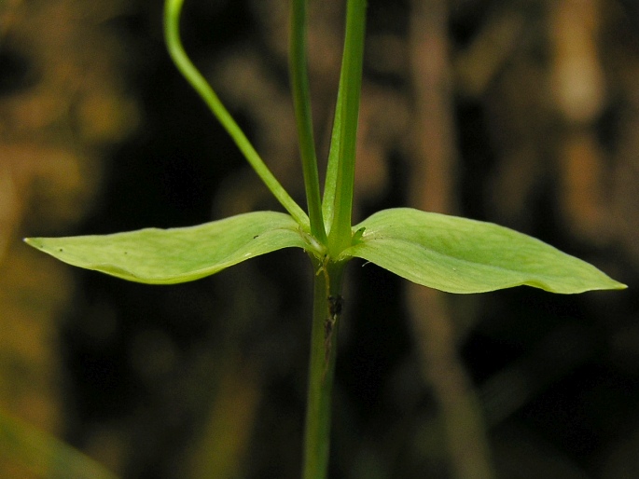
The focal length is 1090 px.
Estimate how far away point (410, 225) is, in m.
0.101
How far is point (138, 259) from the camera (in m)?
0.099
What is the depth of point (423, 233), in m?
0.101
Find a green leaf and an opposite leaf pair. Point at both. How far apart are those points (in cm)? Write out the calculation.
Green leaf: pixel (469, 255), depth ~ 10.1 cm
Opposite leaf pair: pixel (381, 245), depth ~ 9.7 cm
Difference in the image plane ~ 0.8 cm
Depth difference = 10.1 - 9.7 = 0.4 cm
Total distance = sqrt(difference in the image plane**2 + depth difference**2) = sqrt(0.8**2 + 0.4**2) = 0.9 cm
